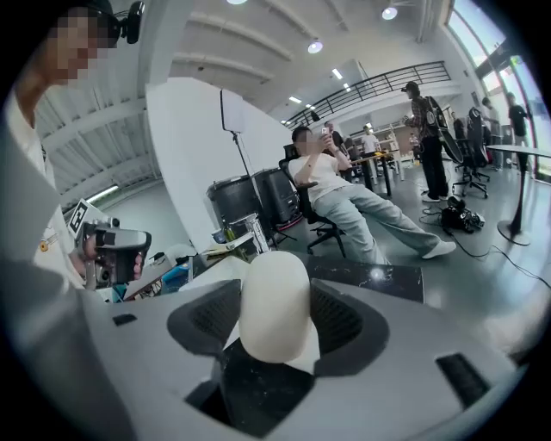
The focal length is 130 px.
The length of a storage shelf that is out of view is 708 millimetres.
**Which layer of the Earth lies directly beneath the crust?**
The mantle lies directly beneath the Earth's crust.

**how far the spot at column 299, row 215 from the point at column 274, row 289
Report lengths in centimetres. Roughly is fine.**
234 cm

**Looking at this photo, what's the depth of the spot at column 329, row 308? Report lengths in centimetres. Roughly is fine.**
7 cm

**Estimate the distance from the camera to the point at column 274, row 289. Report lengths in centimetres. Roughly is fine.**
8 cm

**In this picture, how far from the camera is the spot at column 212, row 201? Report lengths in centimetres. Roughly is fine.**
145 cm

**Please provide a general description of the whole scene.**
The photo shows a spacious indoor area with white walls, a high ceiling and a railed upper level. A pale, rounded object is in the foreground near dark gripper parts, while a person sits in an office chair beyond it. Other people are standing in the background, and another person is at the left edge holding a device.

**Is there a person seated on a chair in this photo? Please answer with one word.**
Yes

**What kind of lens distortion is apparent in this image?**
The image shows strong fisheye distortion, with curved lines and dark corners.

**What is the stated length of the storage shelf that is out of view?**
The stated length of the storage shelf is 708 millimetres.

